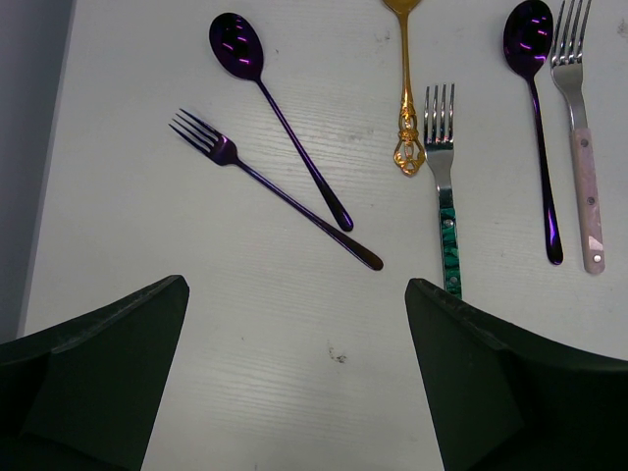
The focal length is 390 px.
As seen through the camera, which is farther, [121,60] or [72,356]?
[121,60]

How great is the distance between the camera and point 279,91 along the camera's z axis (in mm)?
331

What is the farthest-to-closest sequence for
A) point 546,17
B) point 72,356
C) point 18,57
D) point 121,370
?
point 18,57 → point 546,17 → point 121,370 → point 72,356

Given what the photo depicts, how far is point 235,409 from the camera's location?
0.324 meters

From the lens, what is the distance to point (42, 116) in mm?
356

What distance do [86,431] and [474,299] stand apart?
0.291m

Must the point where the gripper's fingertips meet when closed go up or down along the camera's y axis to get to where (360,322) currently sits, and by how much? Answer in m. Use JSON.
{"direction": "down", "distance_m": 0.050}

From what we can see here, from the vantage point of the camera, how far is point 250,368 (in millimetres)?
324

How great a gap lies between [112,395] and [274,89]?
0.957ft

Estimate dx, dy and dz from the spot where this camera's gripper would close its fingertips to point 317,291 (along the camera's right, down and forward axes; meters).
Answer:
(0.012, 0.025, 0.172)

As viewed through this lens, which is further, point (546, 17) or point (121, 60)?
point (121, 60)

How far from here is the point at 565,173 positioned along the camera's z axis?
309mm

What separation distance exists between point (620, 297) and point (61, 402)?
373mm

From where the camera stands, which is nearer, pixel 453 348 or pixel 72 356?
pixel 72 356

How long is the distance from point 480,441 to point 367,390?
241 mm

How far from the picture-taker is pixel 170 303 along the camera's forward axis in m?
0.133

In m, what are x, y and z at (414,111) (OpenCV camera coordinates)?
(0.087, -0.109, 0.320)

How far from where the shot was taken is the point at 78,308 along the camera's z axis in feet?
1.115

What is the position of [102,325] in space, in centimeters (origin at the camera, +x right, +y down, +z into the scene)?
(-5.1, 2.1, 9.4)

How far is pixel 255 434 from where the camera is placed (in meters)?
0.321

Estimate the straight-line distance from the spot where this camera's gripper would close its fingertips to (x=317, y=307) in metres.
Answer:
0.176

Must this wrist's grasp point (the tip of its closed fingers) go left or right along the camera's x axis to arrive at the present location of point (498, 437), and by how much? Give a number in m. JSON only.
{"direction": "right", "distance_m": 0.044}

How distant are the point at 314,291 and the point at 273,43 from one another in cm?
21.8

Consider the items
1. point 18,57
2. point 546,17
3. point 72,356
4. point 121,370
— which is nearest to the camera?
point 72,356

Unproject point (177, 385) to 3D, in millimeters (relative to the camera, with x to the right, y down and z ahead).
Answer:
(-115, 124, 329)

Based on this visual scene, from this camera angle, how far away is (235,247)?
32.9cm

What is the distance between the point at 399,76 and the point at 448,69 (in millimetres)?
41
